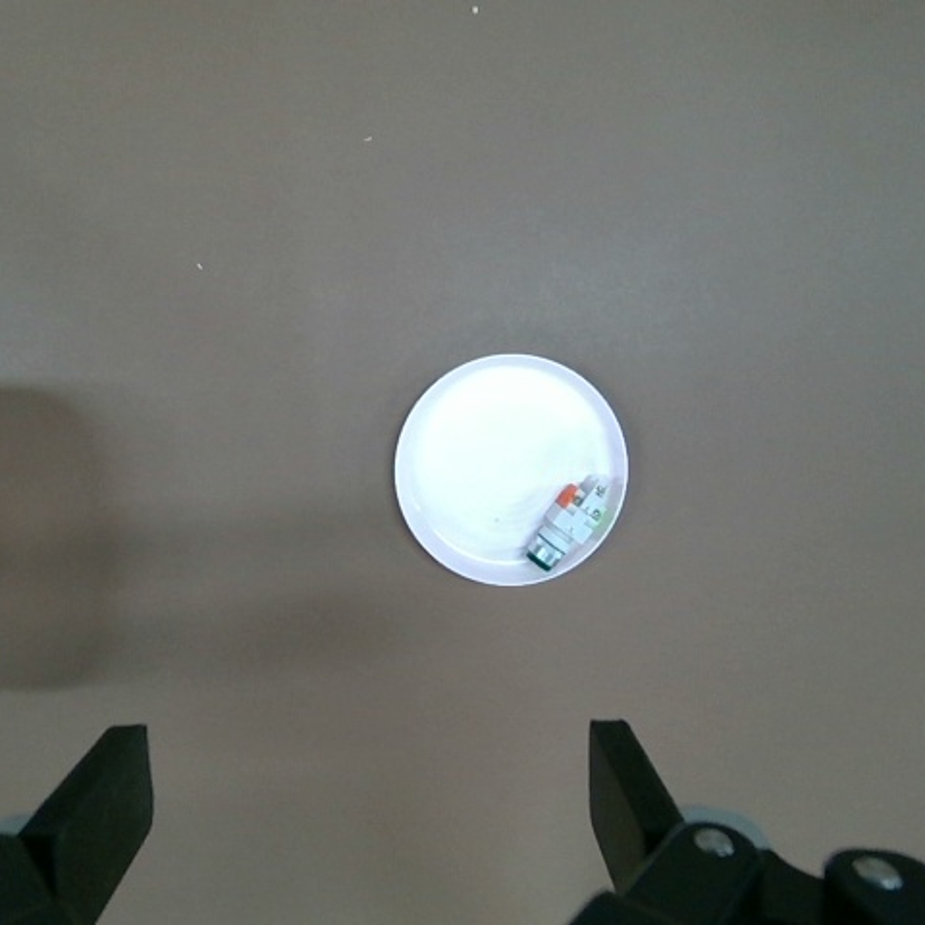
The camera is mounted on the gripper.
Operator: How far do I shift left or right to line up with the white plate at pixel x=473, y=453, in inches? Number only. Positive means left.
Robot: -2.3
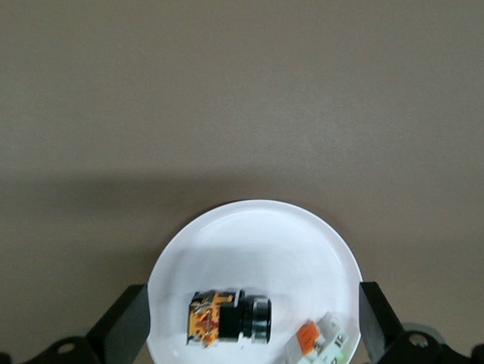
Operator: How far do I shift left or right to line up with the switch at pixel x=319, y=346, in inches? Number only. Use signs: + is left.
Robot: -1.8
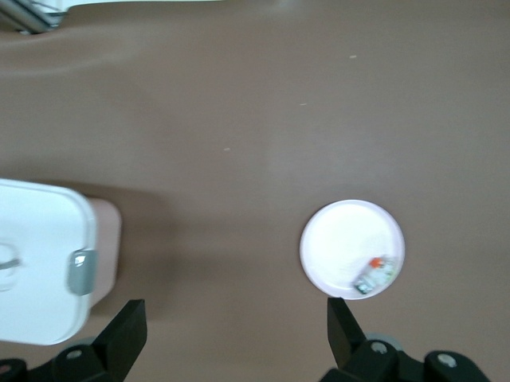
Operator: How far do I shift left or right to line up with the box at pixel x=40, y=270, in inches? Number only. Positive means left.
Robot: +12.2
